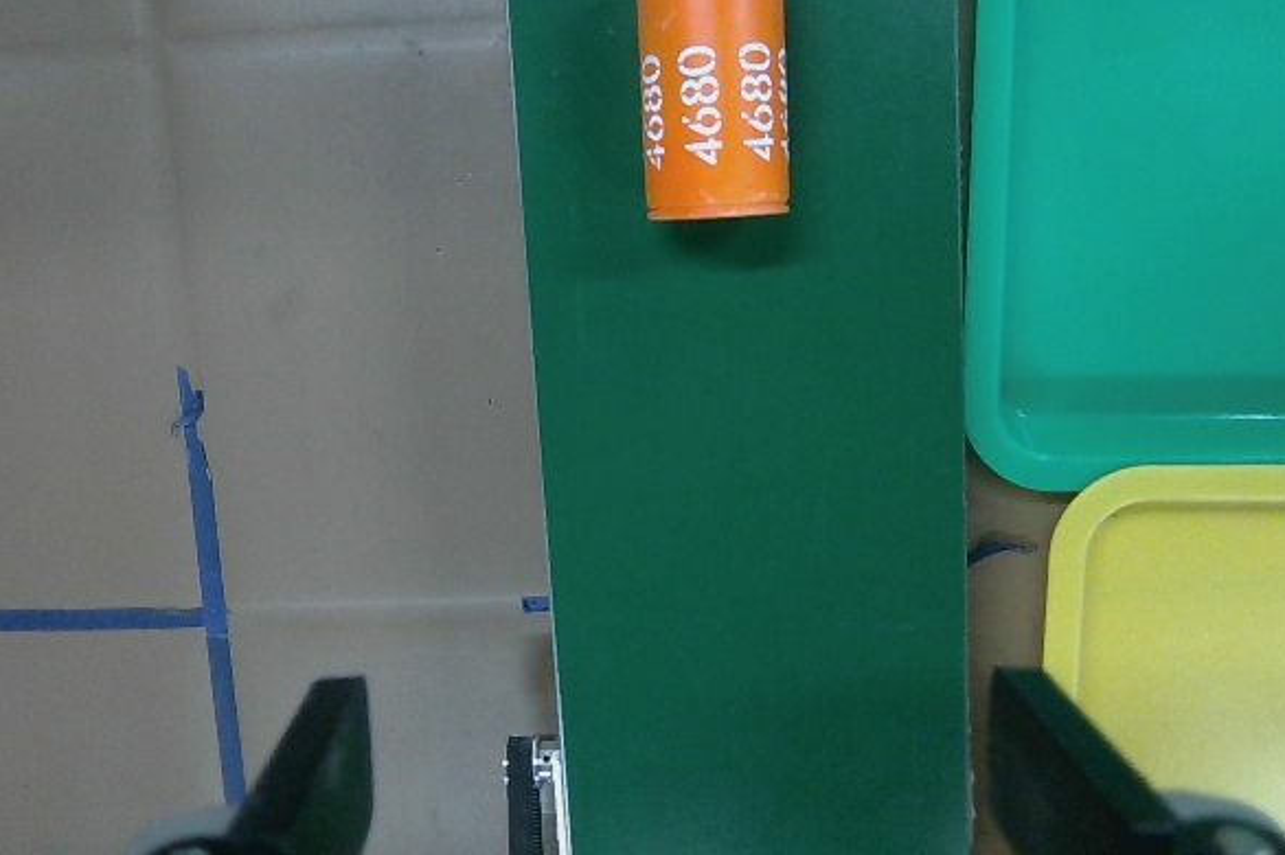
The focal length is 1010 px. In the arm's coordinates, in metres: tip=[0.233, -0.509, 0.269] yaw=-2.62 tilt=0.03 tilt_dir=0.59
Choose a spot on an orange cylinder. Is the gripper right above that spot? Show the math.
Orange cylinder: at (713, 77)
Where the gripper would land: (653, 440)
Offset right in the picture ≈ 0.018 m
Offset up in the picture ≈ 0.119 m
Picture right, in the arm's axes = (cos(yaw), sin(yaw)) = (cos(-2.62), sin(-2.62)) = (-0.867, -0.498)
Picture up, in the arm's axes = (-sin(yaw), cos(yaw)) = (0.498, -0.867)
Move = offset right * picture right + offset up * picture up = 0.018 * (-0.867, -0.498) + 0.119 * (0.498, -0.867) = (0.044, -0.112) m
Target = tip + move = (0.233, -0.509) + (0.044, -0.112) = (0.277, -0.621) m
Distance to move = sqrt(0.044^2 + (-0.112)^2) = 0.120 m
Lined up (within 0.02 m)? 0.120 >= 0.02, so no
